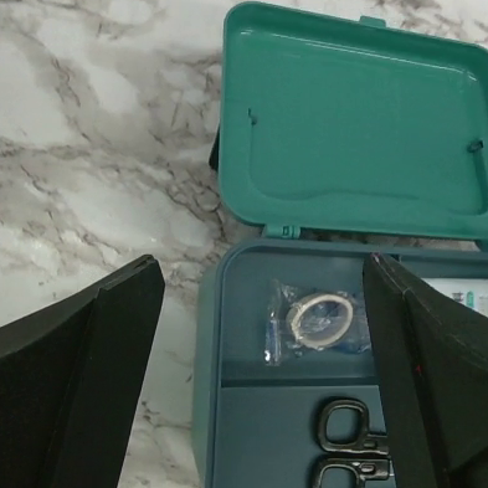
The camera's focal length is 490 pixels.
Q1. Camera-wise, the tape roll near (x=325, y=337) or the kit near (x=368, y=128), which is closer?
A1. tape roll

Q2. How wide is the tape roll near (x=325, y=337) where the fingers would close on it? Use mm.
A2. 37

